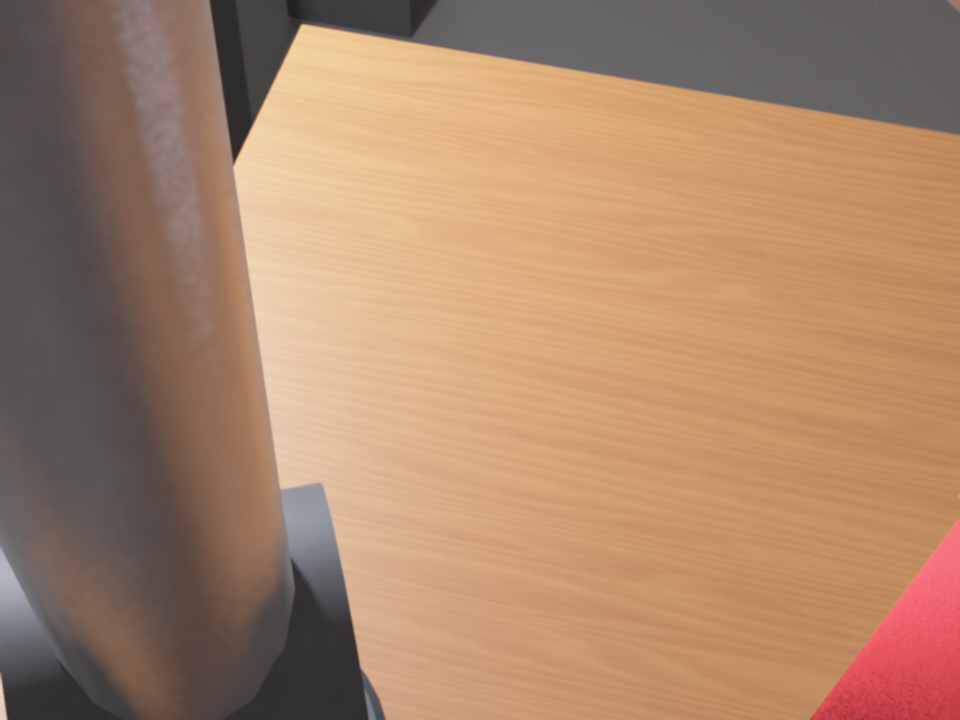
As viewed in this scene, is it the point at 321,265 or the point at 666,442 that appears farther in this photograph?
the point at 321,265

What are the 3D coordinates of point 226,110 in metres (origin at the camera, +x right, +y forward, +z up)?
(-0.288, 1.810, 0.283)

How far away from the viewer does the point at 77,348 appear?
0.986 feet

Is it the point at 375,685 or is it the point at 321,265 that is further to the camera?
the point at 321,265

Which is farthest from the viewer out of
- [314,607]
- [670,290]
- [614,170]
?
[614,170]

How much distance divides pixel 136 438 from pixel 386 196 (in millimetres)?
502

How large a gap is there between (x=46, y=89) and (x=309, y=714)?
11.58 inches

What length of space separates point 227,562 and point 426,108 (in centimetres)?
50.0

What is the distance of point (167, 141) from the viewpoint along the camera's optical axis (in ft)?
0.90

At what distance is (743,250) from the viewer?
80.7cm

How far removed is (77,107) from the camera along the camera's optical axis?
25.0cm

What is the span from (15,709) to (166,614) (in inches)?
3.84

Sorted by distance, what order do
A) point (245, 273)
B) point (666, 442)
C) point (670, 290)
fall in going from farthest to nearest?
point (670, 290), point (666, 442), point (245, 273)

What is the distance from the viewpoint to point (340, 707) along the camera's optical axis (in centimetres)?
49.7

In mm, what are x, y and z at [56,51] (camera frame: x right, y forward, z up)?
(-63, 239, 46)

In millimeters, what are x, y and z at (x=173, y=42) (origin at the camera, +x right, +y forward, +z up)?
(-50, 260, 52)

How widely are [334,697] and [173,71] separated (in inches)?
10.91

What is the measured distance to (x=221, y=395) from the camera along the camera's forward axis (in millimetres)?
351

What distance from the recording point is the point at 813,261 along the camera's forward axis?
31.59 inches

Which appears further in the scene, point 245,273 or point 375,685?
point 375,685

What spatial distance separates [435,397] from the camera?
0.75 metres

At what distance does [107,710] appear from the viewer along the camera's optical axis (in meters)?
0.48

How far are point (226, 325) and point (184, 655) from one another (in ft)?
0.46
